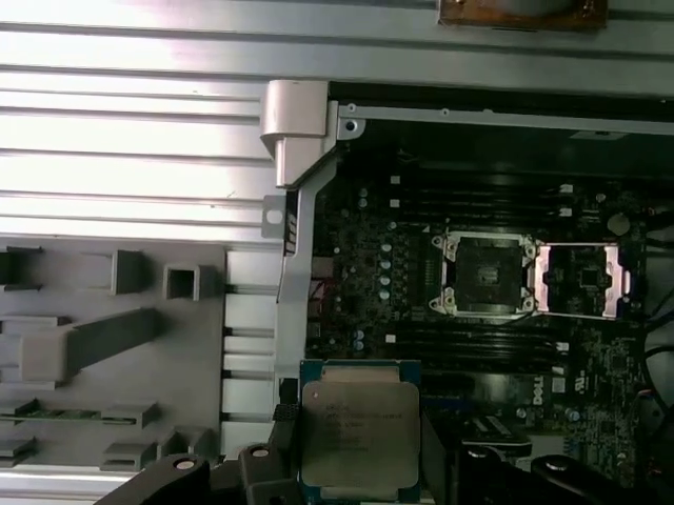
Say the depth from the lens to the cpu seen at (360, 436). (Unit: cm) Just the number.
15.0
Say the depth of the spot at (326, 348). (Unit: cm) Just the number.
36.3
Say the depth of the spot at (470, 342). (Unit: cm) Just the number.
36.7
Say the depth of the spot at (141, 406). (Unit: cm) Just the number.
37.3
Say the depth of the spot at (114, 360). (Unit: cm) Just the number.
38.1
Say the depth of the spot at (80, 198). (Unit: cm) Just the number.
39.1
